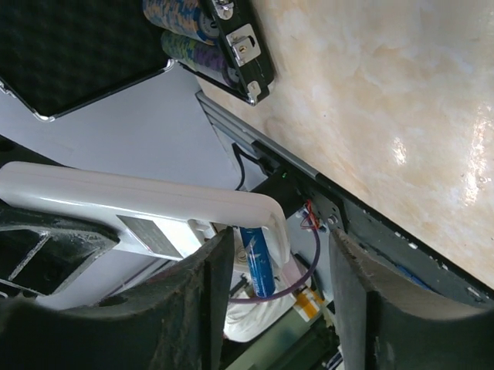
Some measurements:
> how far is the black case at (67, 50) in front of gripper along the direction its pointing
Around 332 millimetres to go.
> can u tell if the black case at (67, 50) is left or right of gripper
That's left.
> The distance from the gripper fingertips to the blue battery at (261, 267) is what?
Around 17 millimetres, I'd say.
